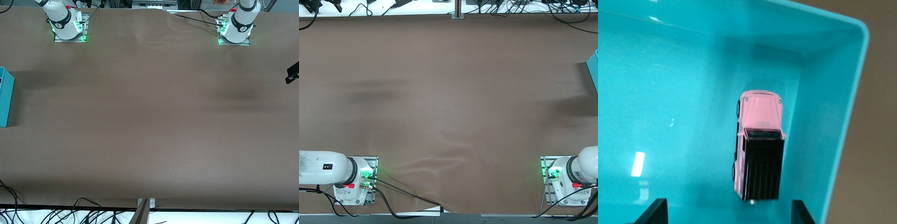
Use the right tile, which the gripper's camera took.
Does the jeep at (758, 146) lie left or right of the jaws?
right

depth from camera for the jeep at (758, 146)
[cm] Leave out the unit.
23.5

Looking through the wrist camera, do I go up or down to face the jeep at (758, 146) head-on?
up

